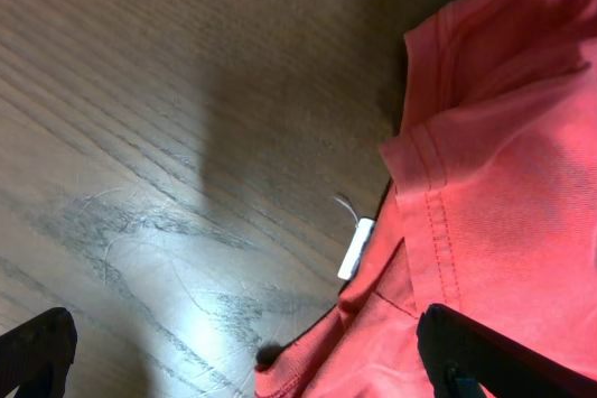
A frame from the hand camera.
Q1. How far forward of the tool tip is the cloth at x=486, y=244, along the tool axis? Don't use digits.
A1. Two inches

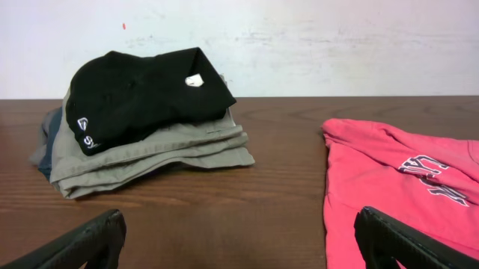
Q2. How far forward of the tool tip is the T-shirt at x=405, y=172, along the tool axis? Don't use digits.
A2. Ten inches

